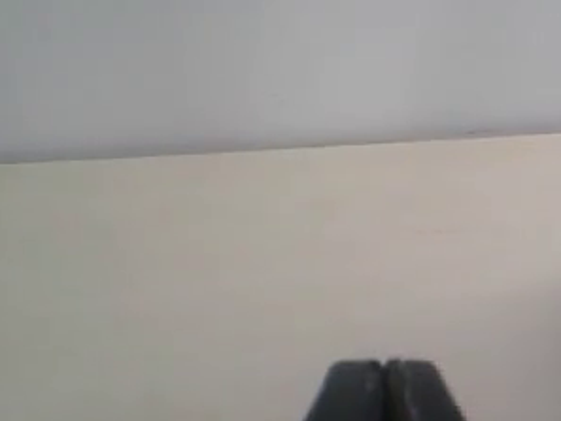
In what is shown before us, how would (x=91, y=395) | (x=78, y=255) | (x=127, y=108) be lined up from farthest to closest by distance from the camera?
(x=127, y=108) > (x=78, y=255) > (x=91, y=395)

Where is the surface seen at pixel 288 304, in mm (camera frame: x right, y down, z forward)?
(6, 67, 662)

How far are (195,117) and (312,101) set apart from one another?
11.1 centimetres

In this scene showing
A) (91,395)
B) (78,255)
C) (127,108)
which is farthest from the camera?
(127,108)

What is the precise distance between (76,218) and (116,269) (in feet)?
0.210

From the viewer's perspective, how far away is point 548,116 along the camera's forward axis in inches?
38.97

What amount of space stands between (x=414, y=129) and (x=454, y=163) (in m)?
0.056

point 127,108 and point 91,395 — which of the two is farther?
point 127,108

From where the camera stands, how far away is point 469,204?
2.733ft

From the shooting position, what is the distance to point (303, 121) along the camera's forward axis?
2.802 feet

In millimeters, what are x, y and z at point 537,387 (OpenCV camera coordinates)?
(179, 124, 639)

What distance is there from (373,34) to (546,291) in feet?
0.896

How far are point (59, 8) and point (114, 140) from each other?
12.9cm

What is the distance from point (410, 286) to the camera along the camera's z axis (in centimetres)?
71.0

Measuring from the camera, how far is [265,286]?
67.5 centimetres

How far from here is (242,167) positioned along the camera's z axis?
0.808m

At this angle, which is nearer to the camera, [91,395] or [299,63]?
[91,395]

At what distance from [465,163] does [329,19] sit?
21.4 centimetres

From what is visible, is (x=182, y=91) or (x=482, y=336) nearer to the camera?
(x=482, y=336)

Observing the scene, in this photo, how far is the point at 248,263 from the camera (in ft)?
2.278

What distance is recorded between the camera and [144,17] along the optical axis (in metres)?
0.719

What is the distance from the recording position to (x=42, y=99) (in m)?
0.727

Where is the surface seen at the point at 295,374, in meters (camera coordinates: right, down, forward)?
(0.010, 0.106, 0.604)
